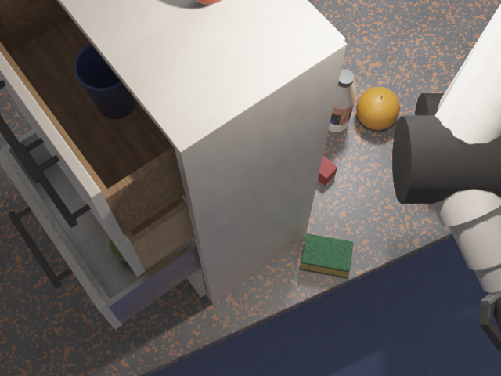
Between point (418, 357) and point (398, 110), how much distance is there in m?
0.803

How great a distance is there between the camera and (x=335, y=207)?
1266 mm

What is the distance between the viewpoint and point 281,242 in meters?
1.163

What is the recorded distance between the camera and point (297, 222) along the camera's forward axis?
3.692 ft

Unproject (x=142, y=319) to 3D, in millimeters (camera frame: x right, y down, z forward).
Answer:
(-190, 230, 1181)

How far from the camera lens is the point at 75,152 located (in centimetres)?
69.6

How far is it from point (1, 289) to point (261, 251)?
1.561 feet

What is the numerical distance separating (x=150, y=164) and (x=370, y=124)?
69.3 centimetres

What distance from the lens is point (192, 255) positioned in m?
0.982

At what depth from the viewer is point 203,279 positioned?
1.103 metres

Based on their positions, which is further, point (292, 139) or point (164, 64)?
point (292, 139)

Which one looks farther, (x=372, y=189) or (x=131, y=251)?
(x=372, y=189)

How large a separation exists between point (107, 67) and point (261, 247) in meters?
0.429

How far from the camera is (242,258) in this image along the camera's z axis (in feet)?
3.560

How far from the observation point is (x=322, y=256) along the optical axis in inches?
46.78

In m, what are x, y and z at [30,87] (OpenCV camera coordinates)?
(-0.238, -0.109, 0.729)

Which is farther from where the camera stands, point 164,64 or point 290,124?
point 290,124
